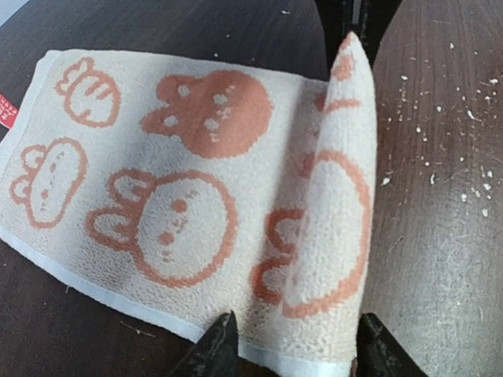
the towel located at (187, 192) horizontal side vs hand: left
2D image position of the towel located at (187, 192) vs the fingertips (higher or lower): higher
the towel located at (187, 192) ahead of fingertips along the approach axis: 4 cm
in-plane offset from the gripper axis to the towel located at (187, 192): left 5 cm; up 3 cm
